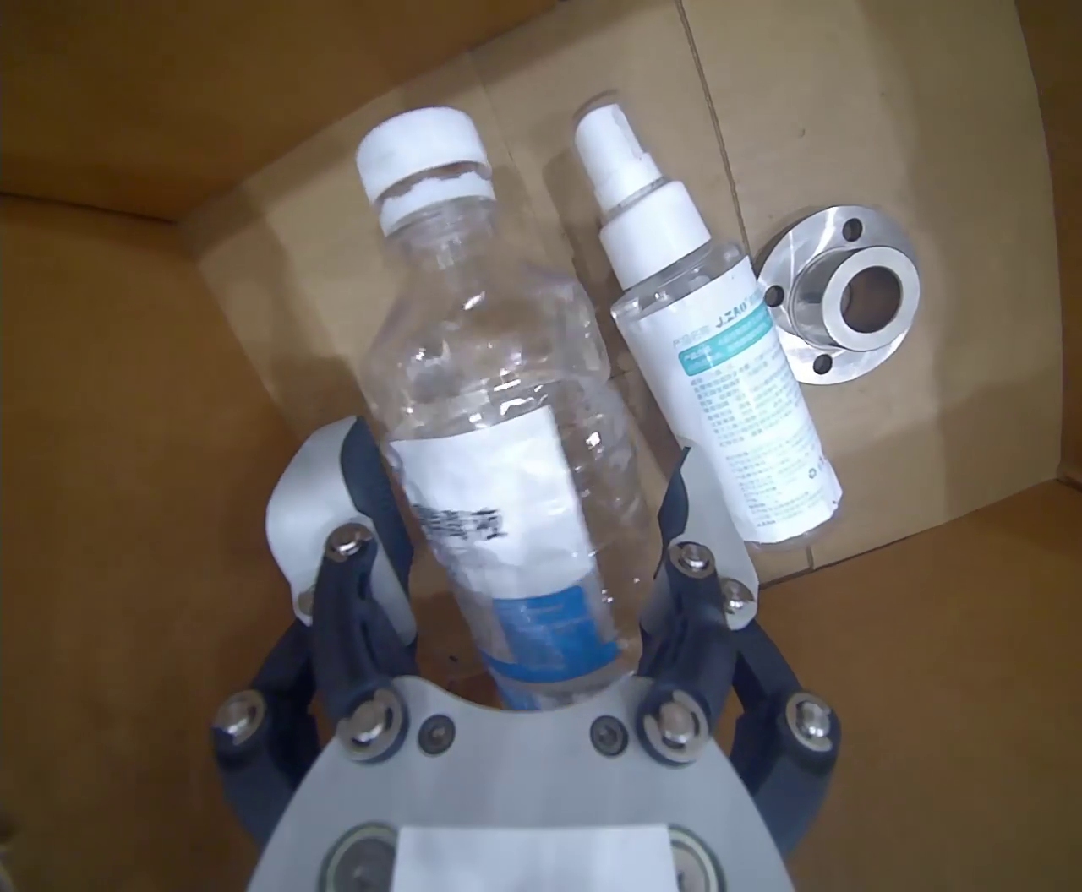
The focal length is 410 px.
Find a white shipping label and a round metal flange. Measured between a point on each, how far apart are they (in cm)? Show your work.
White shipping label: at (712, 361), depth ≈ 11.1 cm
Round metal flange: at (839, 280), depth ≈ 11.6 cm
Offset in the image plane ≈ 5.0 cm
Depth offset = 11.6 − 11.1 = 0.5 cm
Straight-line distance = √(offset in the image plane² + depth offset²) = √(5.0² + 0.5²) = 5.0 cm
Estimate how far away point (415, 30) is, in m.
0.10
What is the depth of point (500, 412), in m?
0.09
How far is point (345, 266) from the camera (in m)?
0.14
